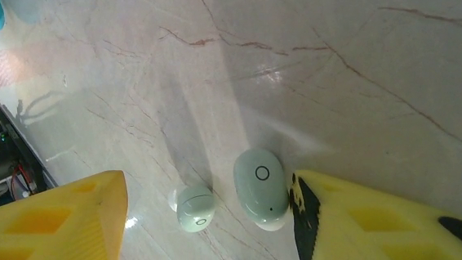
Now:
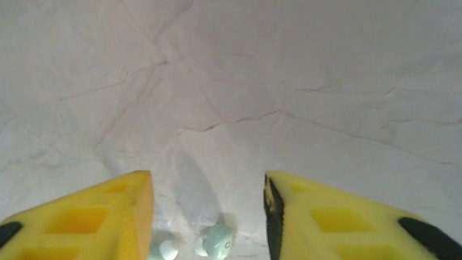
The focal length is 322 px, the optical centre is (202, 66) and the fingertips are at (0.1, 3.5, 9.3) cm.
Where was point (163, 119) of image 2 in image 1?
[143, 10]
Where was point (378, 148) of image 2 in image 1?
out of view
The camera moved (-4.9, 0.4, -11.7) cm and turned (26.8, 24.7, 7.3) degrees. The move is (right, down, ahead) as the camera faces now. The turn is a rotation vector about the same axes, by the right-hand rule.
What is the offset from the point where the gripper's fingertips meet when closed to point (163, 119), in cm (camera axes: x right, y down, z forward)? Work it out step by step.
Same point in image 1: (143, 10)
Lens distortion: small
Corrected for the turn = (143, 10) rotated by (-26.8, -24.7, -7.3) degrees = (-31, 192)
Shift in x = -31 - 163 = -194 px
Pixels from centre = -31 - 202 = -233 px
Depth = (focal length * move right - pixels from centre * move ahead) / shift = (322 * (-4.9) - (-233) * (-11.7)) / (-194) = (-1577.8 - 2726.1) / (-194) = -4303.9 / (-194) = 22.2 cm
Right of the camera = (x - centre x) * depth / focal length = (163 - 202) * 22.2 / 322 = -2.7 cm
Down from the camera = (y - centre y) * depth / focal length = (119 - 66) * 22.2 / 322 = 3.7 cm
Offset = (right, down, depth) - fingertips = (-2.7, 3.7, 22.2) - (0.1, 3.5, 9.3) = (-2.8, 0.2, 12.9) cm
Would closing now pinch that exact spot? no
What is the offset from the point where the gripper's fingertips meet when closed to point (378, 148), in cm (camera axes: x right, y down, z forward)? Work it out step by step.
Same point in image 1: out of view, so can't triangulate
Depth: about 17.6 cm
Right of the camera = (x - centre x) * depth / focal length = (378 - 202) * 17.6 / 322 = 9.6 cm
Down from the camera = (y - centre y) * depth / focal length = (148 - 66) * 17.6 / 322 = 4.5 cm
Offset = (right, down, depth) - fingertips = (9.6, 4.5, 17.6) - (0.1, 3.5, 9.3) = (9.5, 1.0, 8.3) cm
Would closing now pinch that exact spot? no
